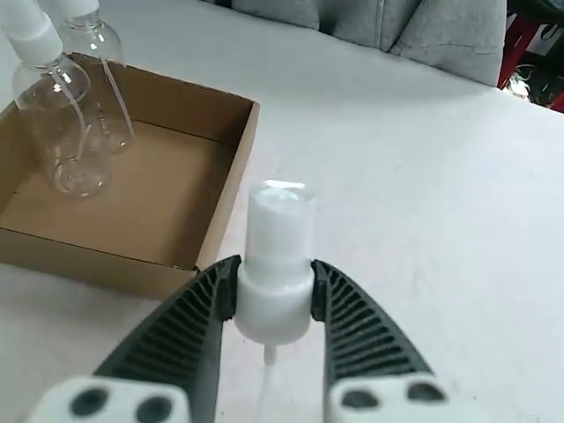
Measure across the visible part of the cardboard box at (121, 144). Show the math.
Physical size ≈ 16.0 cm
Edge pixels: (89, 282), (140, 69)
Size in pixels = √((140 − 89)² + (282 − 69)²) = 219 px
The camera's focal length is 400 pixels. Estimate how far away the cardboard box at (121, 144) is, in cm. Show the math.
Depth = focal length × physical size / size in pixels = 400 × 16.0 / 219 = 29.2 cm
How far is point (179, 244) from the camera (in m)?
0.28
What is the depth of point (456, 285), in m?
0.31
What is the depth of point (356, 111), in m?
0.41
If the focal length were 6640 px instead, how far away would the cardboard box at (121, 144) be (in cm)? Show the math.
Depth = focal length × physical size / size in pixels = 6640 × 16.0 / 219 = 485.1 cm
